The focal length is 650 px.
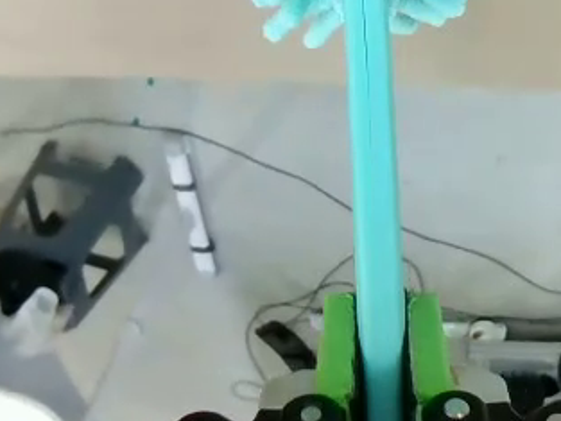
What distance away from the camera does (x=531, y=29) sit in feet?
1.41

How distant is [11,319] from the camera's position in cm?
152.4

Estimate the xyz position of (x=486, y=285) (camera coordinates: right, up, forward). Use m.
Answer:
(0.571, -0.218, 1.755)

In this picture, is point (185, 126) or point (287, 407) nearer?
point (287, 407)

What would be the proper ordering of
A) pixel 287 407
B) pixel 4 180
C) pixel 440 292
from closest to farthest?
1. pixel 287 407
2. pixel 440 292
3. pixel 4 180

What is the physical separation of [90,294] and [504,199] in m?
1.14

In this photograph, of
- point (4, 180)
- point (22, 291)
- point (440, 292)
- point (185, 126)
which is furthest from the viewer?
point (4, 180)

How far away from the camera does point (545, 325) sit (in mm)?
1793

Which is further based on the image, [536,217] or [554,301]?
[554,301]

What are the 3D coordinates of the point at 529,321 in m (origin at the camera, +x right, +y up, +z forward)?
(0.722, -0.339, 1.801)

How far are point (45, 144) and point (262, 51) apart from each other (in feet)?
4.98

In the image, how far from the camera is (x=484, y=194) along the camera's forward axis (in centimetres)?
156.0

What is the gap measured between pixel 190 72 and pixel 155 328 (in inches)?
73.40

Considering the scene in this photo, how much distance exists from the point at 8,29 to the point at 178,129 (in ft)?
3.75

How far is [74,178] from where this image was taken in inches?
69.92

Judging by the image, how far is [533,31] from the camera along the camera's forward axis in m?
0.43

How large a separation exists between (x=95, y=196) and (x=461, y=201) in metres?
0.97

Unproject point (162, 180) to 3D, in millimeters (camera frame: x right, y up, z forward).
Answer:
(-332, 81, 1807)

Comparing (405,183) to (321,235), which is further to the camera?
(321,235)

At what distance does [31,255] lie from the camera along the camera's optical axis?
62.24 inches

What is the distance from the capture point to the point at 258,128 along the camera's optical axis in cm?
161.3

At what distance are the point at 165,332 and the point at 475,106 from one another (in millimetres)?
1371

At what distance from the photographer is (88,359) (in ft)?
8.36
